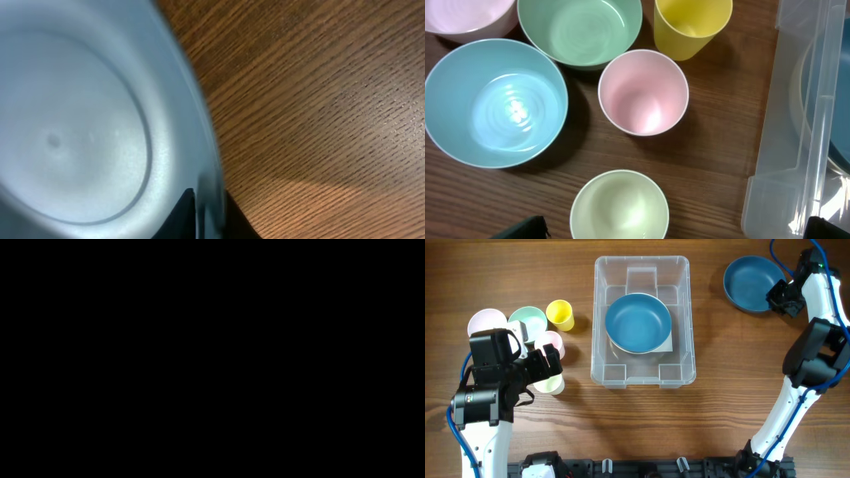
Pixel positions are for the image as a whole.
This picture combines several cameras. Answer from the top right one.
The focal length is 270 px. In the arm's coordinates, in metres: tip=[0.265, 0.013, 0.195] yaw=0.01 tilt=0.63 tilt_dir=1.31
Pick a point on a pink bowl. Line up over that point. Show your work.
Pink bowl: pixel (461, 5)
Where the gripper would land: (641, 194)
Offset right in the picture ≈ -0.195 m
Offset up in the picture ≈ 0.195 m
Picture right, in the arm's axes = (cos(yaw), sin(yaw)) = (cos(0.01), sin(0.01)) = (1.000, 0.010)
Picture up, in the arm's axes = (-sin(yaw), cos(yaw)) = (-0.010, 1.000)
Move = offset right · picture right + offset up · picture up = -0.195 · (1.000, 0.010) + 0.195 · (-0.010, 1.000) = (-0.197, 0.193) m
New position = tip + move = (0.265, 0.013) + (-0.197, 0.193) = (0.068, 0.206) m
Distance to move = √((-0.197)² + 0.193²) = 0.276 m
Lined up already (within 0.02 m)? 0.276 ≥ 0.02, so no
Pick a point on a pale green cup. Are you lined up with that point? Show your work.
Pale green cup: pixel (619, 217)
Where the gripper would land: (641, 194)
Offset right in the picture ≈ -0.021 m
Offset up in the picture ≈ -0.026 m
Picture right, in the arm's axes = (cos(yaw), sin(yaw)) = (cos(0.01), sin(0.01)) = (1.000, 0.010)
Picture up, in the arm's axes = (-sin(yaw), cos(yaw)) = (-0.010, 1.000)
Move = offset right · picture right + offset up · picture up = -0.021 · (1.000, 0.010) + (-0.026) · (-0.010, 1.000) = (-0.021, -0.026) m
New position = tip + move = (0.265, 0.013) + (-0.021, -0.026) = (0.244, -0.013) m
Distance to move = √((-0.021)² + (-0.026)²) = 0.033 m
Lined up (within 0.02 m)? 0.033 ≥ 0.02, so no
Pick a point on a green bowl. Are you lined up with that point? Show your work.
Green bowl: pixel (580, 22)
Where the gripper would land: (641, 194)
Offset right in the picture ≈ -0.075 m
Offset up in the picture ≈ 0.192 m
Picture right, in the arm's axes = (cos(yaw), sin(yaw)) = (cos(0.01), sin(0.01)) = (1.000, 0.010)
Picture up, in the arm's axes = (-sin(yaw), cos(yaw)) = (-0.010, 1.000)
Move = offset right · picture right + offset up · picture up = -0.075 · (1.000, 0.010) + 0.192 · (-0.010, 1.000) = (-0.077, 0.191) m
New position = tip + move = (0.265, 0.013) + (-0.077, 0.191) = (0.188, 0.204) m
Distance to move = √((-0.077)² + 0.191²) = 0.206 m
Lined up (within 0.02 m)? 0.206 ≥ 0.02, so no
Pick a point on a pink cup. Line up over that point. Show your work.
Pink cup: pixel (642, 93)
Where the gripper would land: (641, 194)
Offset right in the picture ≈ -0.001 m
Offset up in the picture ≈ 0.111 m
Picture right, in the arm's axes = (cos(yaw), sin(yaw)) = (cos(0.01), sin(0.01)) = (1.000, 0.010)
Picture up, in the arm's axes = (-sin(yaw), cos(yaw)) = (-0.010, 1.000)
Move = offset right · picture right + offset up · picture up = -0.001 · (1.000, 0.010) + 0.111 · (-0.010, 1.000) = (-0.002, 0.111) m
New position = tip + move = (0.265, 0.013) + (-0.002, 0.111) = (0.263, 0.124) m
Distance to move = √((-0.002)² + 0.111²) = 0.111 m
Lined up already (within 0.02 m)? 0.111 ≥ 0.02, so no
